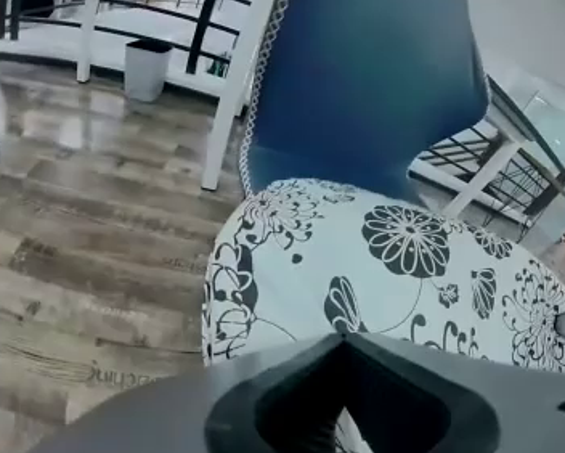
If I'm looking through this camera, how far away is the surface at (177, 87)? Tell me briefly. Measured from the camera, the surface at (177, 87) is 136.1 cm away.
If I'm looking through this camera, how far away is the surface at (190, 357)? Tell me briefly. Measured from the camera, the surface at (190, 357) is 54.1 cm away.
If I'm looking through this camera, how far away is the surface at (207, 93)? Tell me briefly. Measured from the camera, the surface at (207, 93) is 135.9 cm away.
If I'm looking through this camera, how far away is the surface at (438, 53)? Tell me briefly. Measured from the camera, the surface at (438, 53) is 29.0 cm away.
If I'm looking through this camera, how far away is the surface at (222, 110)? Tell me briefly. Measured from the camera, the surface at (222, 110) is 68.8 cm away.
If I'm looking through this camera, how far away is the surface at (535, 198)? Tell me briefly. Measured from the camera, the surface at (535, 198) is 236.1 cm away.
